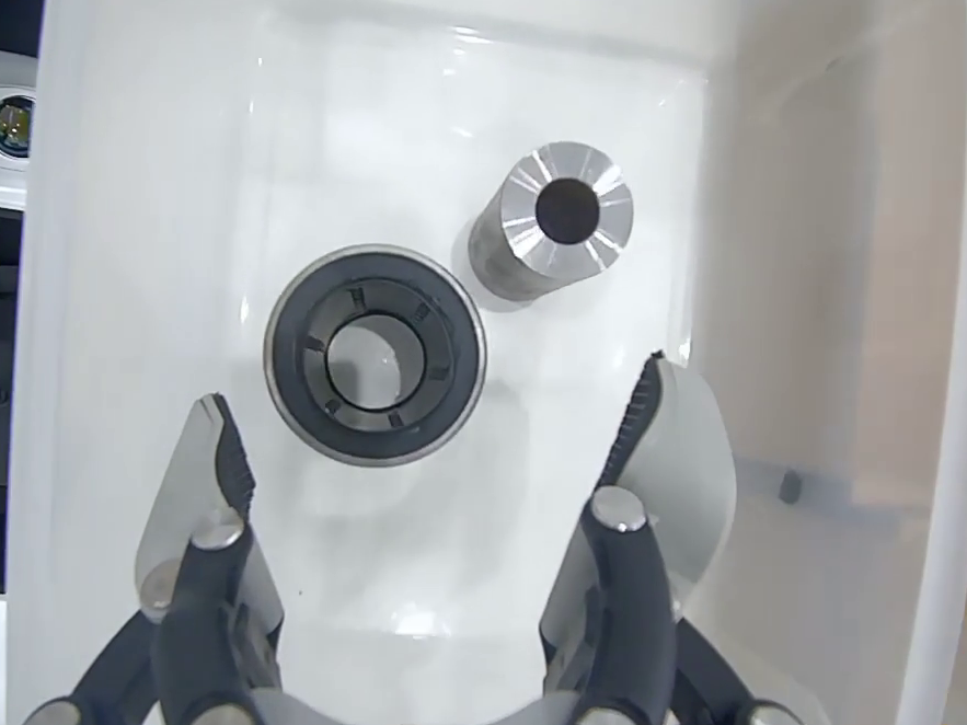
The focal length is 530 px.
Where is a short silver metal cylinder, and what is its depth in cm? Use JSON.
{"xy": [550, 221], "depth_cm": 14.3}
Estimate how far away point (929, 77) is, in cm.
11.3
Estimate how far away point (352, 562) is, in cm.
19.1
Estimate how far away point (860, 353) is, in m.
0.129
